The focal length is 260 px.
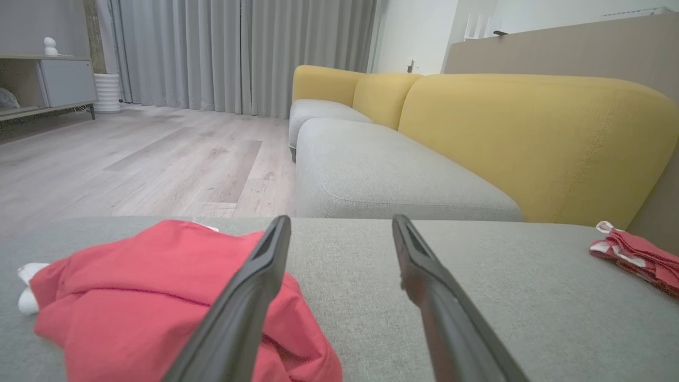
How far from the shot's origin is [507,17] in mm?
1466

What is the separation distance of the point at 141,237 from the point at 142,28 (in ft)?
12.38

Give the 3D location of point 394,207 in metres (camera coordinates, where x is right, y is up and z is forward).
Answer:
(0.122, -0.010, 0.582)

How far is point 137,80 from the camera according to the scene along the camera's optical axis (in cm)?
291.1

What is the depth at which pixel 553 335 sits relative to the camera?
0.22 metres

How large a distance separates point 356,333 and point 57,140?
2310 mm

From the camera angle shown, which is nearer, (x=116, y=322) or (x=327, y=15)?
(x=116, y=322)

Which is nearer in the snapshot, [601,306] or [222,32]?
[601,306]

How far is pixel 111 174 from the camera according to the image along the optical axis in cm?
124.0

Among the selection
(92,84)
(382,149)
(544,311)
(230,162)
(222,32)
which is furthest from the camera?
(222,32)

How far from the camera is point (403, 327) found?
0.698ft

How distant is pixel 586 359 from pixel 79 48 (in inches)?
142.37

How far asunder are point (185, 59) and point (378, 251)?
3.63 m

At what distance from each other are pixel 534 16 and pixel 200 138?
2265 millimetres

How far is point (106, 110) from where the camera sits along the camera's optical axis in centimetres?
235.3

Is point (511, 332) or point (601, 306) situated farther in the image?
point (601, 306)

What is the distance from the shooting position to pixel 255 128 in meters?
2.58

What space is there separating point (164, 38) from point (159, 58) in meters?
0.22

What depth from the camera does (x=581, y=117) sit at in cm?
59.7

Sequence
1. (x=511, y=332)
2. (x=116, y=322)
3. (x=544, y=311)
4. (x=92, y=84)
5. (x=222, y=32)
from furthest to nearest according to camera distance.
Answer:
(x=222, y=32) → (x=92, y=84) → (x=544, y=311) → (x=511, y=332) → (x=116, y=322)

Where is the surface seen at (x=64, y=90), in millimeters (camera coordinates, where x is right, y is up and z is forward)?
(-2001, 815, 1763)

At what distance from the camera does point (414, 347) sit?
19.7 cm

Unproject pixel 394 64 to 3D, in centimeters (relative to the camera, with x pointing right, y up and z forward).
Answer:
(52.0, 131.4, 243.6)
